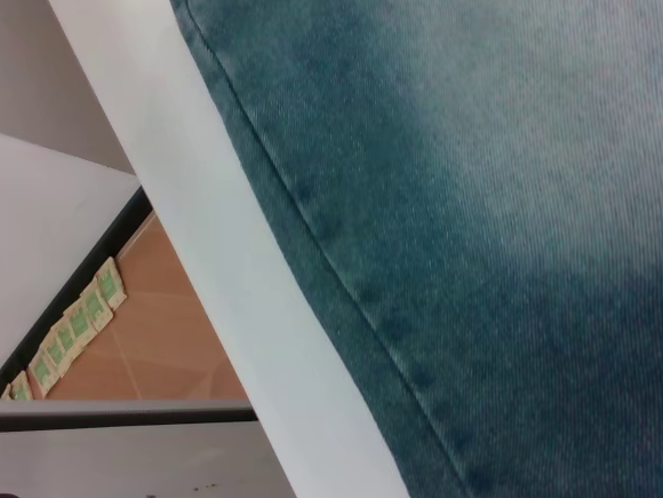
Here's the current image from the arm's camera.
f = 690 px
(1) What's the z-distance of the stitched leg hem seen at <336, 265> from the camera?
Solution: 247 mm
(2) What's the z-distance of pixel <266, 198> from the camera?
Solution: 274 mm
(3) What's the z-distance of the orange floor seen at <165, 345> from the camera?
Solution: 1405 mm
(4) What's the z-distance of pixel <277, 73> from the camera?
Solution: 279 mm
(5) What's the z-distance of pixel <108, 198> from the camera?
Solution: 1435 mm
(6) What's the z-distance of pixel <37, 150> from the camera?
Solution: 1266 mm
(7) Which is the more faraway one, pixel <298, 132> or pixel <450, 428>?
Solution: Pixel <298, 132>
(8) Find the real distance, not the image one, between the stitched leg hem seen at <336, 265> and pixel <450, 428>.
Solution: 70 mm
